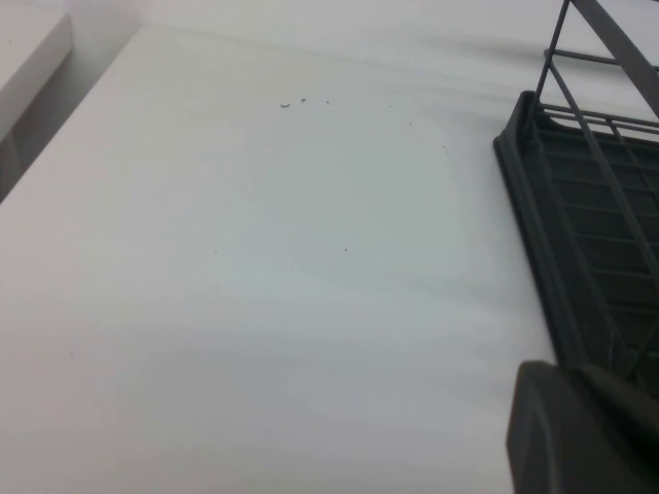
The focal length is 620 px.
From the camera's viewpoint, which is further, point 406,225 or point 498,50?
point 498,50

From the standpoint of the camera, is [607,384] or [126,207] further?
[126,207]

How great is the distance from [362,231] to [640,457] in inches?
12.25

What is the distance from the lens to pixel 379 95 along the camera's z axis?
1.738ft

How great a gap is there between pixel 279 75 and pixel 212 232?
21.6 centimetres

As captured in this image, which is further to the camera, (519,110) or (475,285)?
(519,110)

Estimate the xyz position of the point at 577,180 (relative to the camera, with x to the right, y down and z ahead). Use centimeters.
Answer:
(18.2, -5.8, 45.7)

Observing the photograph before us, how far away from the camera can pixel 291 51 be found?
22.43 inches

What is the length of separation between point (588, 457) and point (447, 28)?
20.91 inches

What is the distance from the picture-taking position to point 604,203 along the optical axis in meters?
0.447

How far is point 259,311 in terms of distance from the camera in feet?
1.076

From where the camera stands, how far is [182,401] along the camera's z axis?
281 mm

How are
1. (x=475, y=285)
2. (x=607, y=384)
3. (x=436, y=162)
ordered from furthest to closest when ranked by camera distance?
(x=436, y=162) → (x=475, y=285) → (x=607, y=384)

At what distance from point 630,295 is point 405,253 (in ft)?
0.447

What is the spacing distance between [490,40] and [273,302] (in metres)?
0.356

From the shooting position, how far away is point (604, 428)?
0.087 meters

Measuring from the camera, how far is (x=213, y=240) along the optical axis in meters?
0.365

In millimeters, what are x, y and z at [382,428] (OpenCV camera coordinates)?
(26, 77, 285)

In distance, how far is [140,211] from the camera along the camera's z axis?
14.76 inches

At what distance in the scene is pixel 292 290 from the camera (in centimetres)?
34.3

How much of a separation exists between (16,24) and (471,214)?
41.6cm

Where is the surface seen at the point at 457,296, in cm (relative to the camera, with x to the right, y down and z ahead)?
(7.5, 2.1, 35.8)

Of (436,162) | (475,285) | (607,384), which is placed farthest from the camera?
(436,162)
